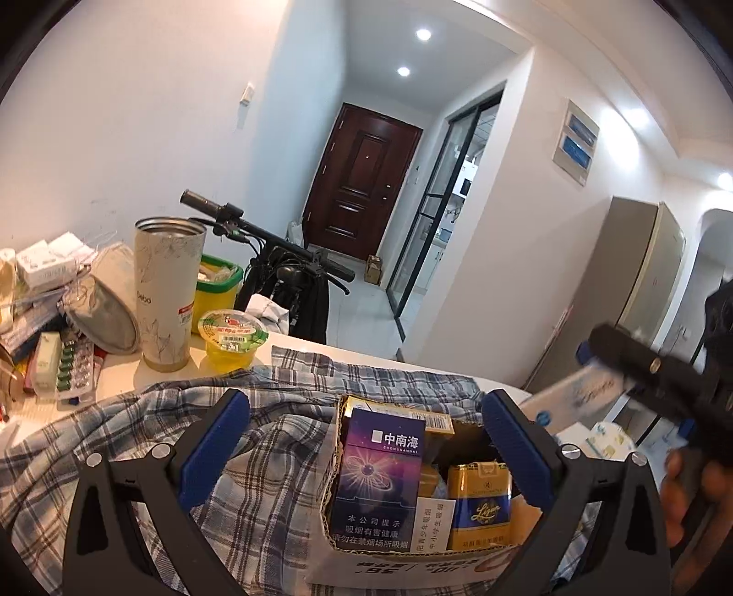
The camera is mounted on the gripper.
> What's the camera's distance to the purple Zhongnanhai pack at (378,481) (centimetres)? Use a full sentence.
The range from the camera to the purple Zhongnanhai pack at (378,481) is 14.9 cm.
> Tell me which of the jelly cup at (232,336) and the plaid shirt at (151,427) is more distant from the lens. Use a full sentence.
Of the jelly cup at (232,336) and the plaid shirt at (151,427), the one with the larger depth is the jelly cup.
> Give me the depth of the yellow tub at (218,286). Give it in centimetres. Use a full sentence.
The camera depth at the yellow tub at (218,286) is 32.9 cm.
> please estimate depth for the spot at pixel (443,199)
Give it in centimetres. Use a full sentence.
Measured from the camera, the spot at pixel (443,199) is 226.3 cm away.
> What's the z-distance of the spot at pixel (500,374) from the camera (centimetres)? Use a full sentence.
Relative to the camera, the spot at pixel (500,374) sits at a depth of 174.9 cm.
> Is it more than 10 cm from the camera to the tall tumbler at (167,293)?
yes
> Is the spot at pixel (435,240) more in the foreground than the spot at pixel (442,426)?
no
